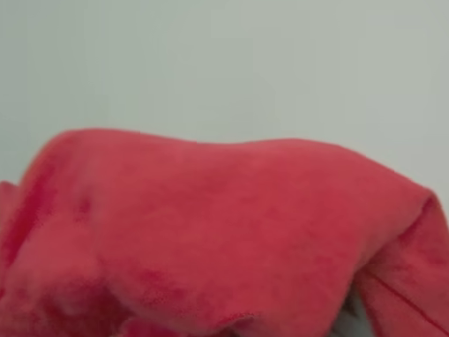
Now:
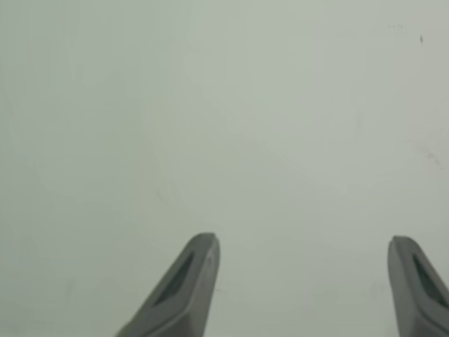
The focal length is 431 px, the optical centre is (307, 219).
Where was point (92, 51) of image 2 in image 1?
[206, 102]
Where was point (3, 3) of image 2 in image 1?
[129, 56]
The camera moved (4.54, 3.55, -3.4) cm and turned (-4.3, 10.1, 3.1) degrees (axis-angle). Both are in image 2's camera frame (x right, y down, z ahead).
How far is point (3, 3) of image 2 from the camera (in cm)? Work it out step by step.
In image 1: (129, 56)
Lens distortion: too large to triangulate
Depth by eye ~ 61.6 cm
